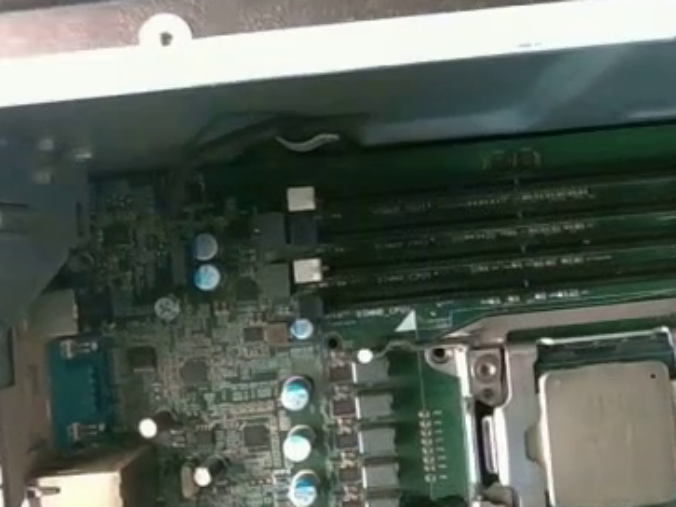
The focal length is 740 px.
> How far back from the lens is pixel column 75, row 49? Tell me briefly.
79 mm, roughly.
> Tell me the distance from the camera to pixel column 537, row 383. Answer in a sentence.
Pixel column 537, row 383 sits about 216 mm away.
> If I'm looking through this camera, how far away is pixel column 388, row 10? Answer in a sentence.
Pixel column 388, row 10 sits about 76 mm away.
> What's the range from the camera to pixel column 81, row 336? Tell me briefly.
Around 231 mm.
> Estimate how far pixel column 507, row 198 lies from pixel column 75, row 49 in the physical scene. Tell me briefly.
~163 mm
